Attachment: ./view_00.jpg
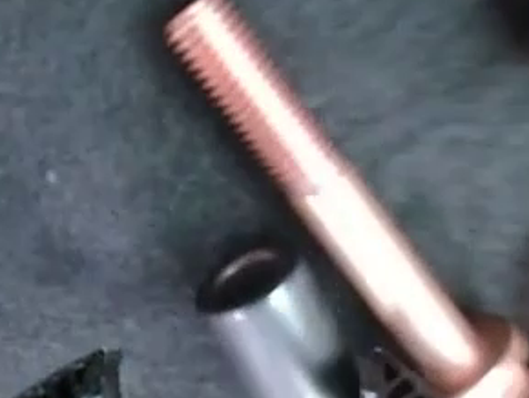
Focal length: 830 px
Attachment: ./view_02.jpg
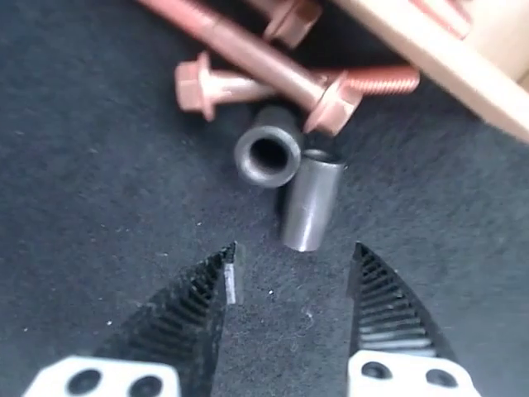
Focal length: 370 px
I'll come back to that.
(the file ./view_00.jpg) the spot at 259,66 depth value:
4.9 in
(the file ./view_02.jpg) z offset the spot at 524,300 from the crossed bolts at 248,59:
2.3 in
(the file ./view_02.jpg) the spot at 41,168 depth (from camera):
5.7 in
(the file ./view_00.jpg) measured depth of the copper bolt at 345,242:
5.4 in
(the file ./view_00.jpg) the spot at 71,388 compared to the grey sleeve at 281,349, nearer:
the spot at 71,388
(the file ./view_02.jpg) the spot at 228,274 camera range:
4.5 in
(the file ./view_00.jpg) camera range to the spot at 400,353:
6.0 in
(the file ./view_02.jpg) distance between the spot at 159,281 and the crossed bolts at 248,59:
4.0 in
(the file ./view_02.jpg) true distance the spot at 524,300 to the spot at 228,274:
5.8 in
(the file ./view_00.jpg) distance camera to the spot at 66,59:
5.0 in
